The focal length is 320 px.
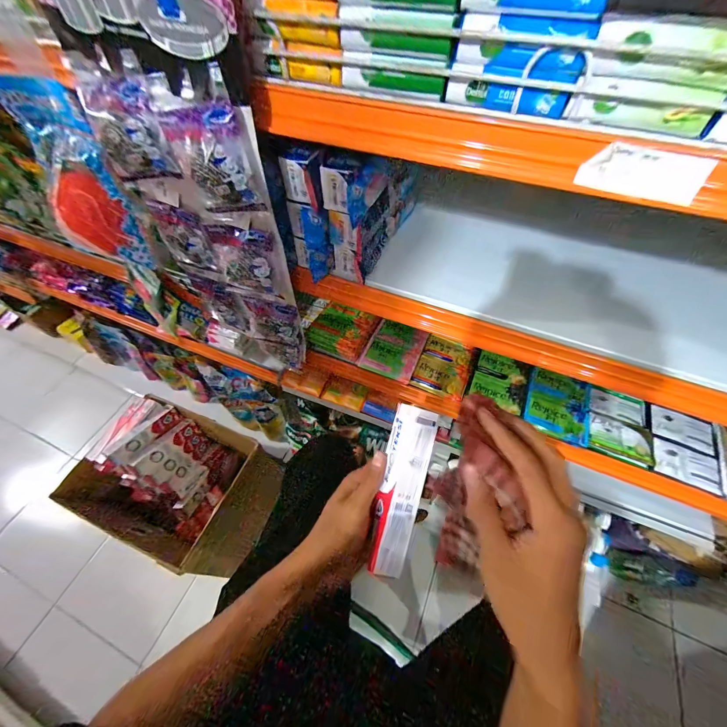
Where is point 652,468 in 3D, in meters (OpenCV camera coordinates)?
(0.427, 0.155, 0.476)

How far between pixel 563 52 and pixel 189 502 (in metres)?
1.00

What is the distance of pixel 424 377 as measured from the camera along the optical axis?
0.57m

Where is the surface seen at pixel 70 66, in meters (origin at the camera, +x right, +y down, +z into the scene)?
(-0.286, -0.291, 0.314)

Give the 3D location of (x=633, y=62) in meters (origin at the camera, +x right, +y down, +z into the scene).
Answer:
(0.169, -0.188, 0.202)

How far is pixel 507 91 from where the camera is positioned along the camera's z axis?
23.5 centimetres

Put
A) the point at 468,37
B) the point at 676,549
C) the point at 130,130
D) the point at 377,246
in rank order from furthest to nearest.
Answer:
the point at 676,549 → the point at 377,246 → the point at 130,130 → the point at 468,37

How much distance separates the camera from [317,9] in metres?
0.24

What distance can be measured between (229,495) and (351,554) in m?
0.48

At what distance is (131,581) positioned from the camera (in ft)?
3.20

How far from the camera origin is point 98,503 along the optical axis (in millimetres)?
712

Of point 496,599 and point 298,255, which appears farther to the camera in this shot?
point 298,255

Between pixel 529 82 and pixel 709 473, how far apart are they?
57.7 cm

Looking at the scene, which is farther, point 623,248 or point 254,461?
point 254,461

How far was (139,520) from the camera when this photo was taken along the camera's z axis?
745 mm

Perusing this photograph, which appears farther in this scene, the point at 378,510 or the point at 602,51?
the point at 378,510

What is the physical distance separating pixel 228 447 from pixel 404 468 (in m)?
0.75

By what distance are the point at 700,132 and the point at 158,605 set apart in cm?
145.6

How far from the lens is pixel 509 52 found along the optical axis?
0.724 feet

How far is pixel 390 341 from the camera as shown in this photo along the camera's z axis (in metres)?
0.59

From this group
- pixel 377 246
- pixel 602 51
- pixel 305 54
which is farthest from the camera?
pixel 377 246

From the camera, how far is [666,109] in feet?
0.69

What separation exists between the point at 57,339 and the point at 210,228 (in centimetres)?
133.9
